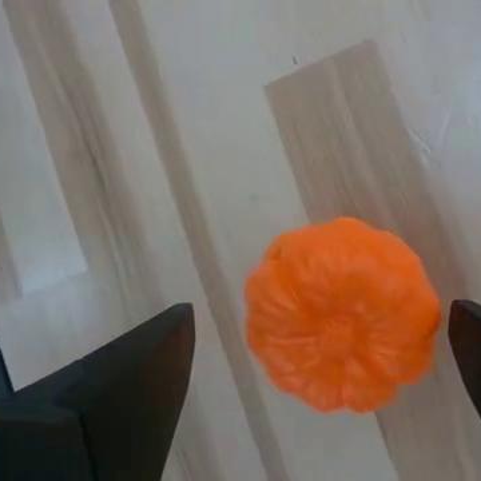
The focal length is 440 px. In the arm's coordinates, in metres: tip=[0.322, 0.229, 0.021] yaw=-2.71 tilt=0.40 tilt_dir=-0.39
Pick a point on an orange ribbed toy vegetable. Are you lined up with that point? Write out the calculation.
Orange ribbed toy vegetable: at (342, 315)
Where the gripper would land: (324, 317)
Offset right in the picture ≈ 0.005 m
Offset up in the picture ≈ 0.002 m
Picture right, in the arm's axes = (cos(yaw), sin(yaw)) = (cos(-2.71), sin(-2.71)) = (-0.908, -0.418)
Picture up, in the arm's axes = (-sin(yaw), cos(yaw)) = (0.418, -0.908)
Move = offset right * picture right + offset up * picture up = 0.005 * (-0.908, -0.418) + 0.002 * (0.418, -0.908) = (-0.004, -0.004) m
Goal = tip + move = (0.322, 0.229) + (-0.004, -0.004) = (0.318, 0.225) m
Length of the move = sqrt((-0.004)^2 + (-0.004)^2) = 0.006 m
Lined up (within 0.02 m)? 0.006 < 0.02, so yes
